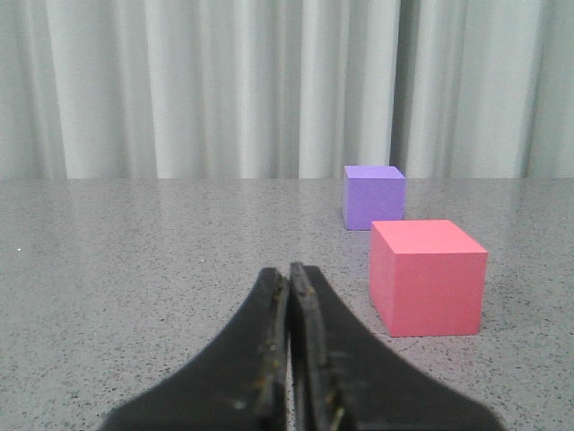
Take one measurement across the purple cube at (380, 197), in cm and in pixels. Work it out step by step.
Physical size ≈ 6.5 cm
Opposite edges: (345, 197), (405, 198)
Apparent size = √((405 − 345)² + (198 − 197)²) = 60 px
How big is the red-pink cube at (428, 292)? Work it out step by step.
Physical size ≈ 8.4 cm
Opposite edges: (428, 220), (428, 335)
Apparent size = 335 − 220 = 115 px
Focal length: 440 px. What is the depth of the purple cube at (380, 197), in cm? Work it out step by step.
Depth = focal length × physical size / apparent size = 440 × 6.5 / 60 = 47.7 cm
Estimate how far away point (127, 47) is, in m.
0.708
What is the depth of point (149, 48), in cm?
67.2
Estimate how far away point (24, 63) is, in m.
0.708
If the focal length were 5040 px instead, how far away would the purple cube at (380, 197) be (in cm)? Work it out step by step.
Depth = focal length × physical size / apparent size = 5040 × 6.5 / 60 = 546.0 cm
